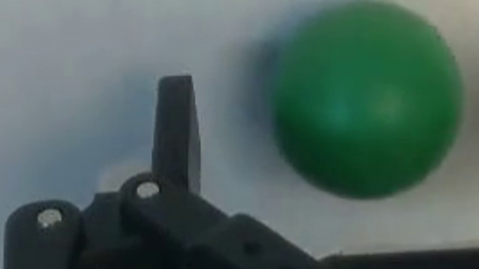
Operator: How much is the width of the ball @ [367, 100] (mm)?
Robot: approximately 41 mm
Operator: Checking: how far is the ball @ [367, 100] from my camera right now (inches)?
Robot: approximately 8.8 in
